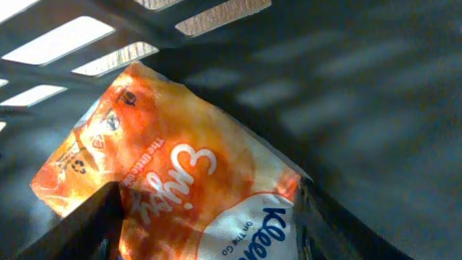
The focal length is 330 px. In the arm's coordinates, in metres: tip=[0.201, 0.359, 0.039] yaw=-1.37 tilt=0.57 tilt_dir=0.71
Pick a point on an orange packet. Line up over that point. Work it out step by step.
Orange packet: pixel (208, 186)
Going straight down, the gripper lands at: (208, 198)
Error right in the picture ~ 0.002 m
Error up in the picture ~ 0.005 m
Picture right, in the arm's axes = (cos(yaw), sin(yaw)) = (cos(-1.37), sin(-1.37)) = (0.199, -0.980)
Picture up, in the arm's axes = (-sin(yaw), cos(yaw)) = (0.980, 0.199)
Move = error right * picture right + error up * picture up = 0.002 * (0.199, -0.980) + 0.005 * (0.980, 0.199) = (0.005, -0.001) m
Target = tip + move = (0.201, 0.359) + (0.005, -0.001) = (0.206, 0.358) m
Length of the move = sqrt(0.005**2 + (-0.001)**2) = 0.005 m
Already lined up (within 0.02 m)? 0.005 < 0.02, so yes
